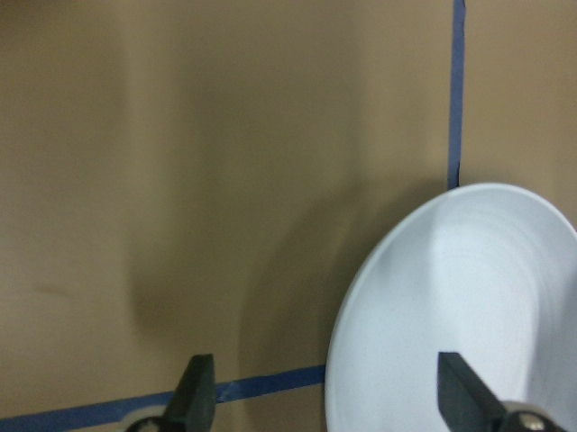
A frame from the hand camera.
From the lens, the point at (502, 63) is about ten inches away.
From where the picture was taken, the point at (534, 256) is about ten inches away.
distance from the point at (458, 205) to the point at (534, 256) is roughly three inches
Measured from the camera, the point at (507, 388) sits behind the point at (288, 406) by two inches.
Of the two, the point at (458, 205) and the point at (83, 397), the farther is the point at (458, 205).
